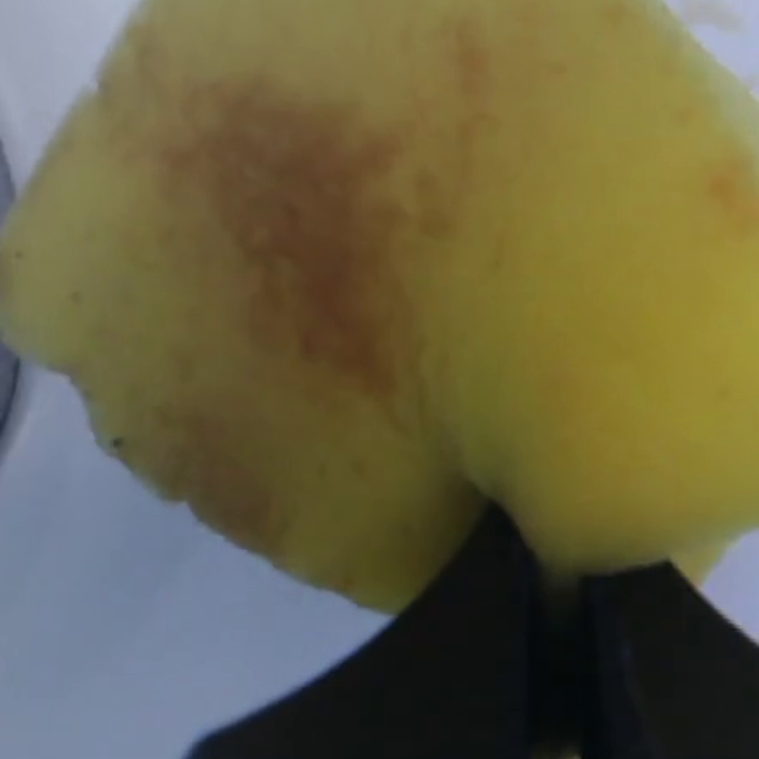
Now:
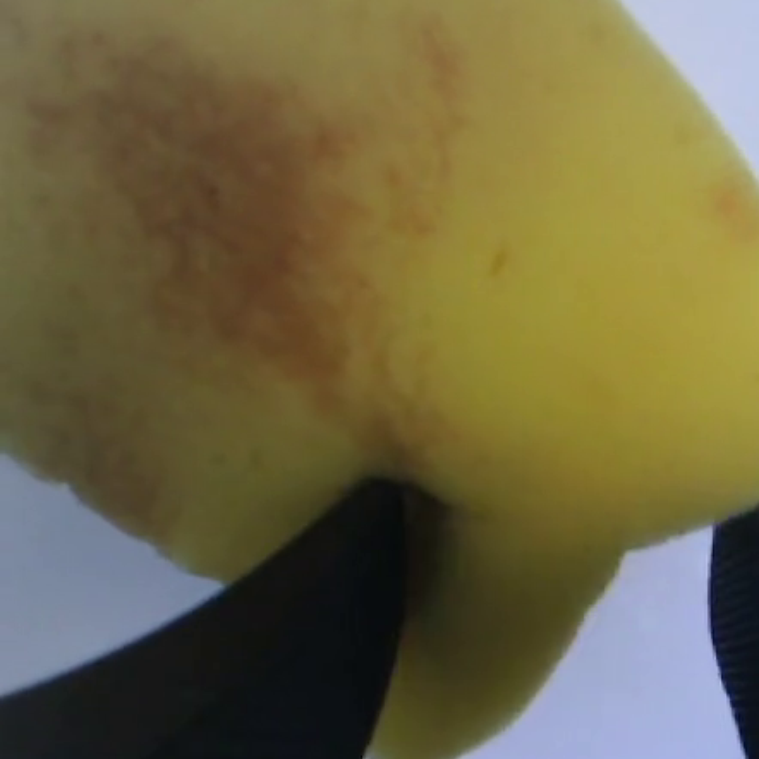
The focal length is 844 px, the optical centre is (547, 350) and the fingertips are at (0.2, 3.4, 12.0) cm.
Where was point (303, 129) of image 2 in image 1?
[358, 145]
